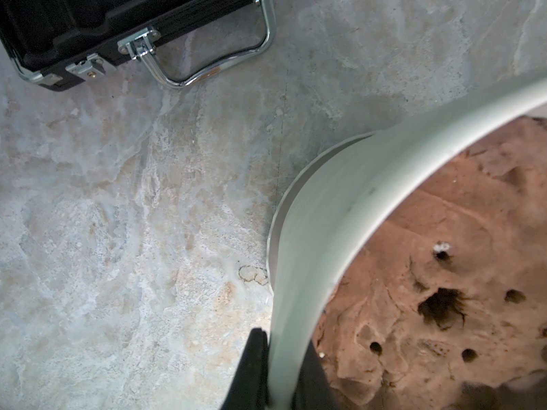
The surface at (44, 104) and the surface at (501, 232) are 14.0 inches apart.
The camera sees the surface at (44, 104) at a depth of 8.8 inches.
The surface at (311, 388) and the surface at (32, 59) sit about 10.9 inches from each other.
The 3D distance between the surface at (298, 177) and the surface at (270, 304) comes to 5.1 inches.
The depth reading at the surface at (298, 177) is 8.8 inches.
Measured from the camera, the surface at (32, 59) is 7.3 inches away.
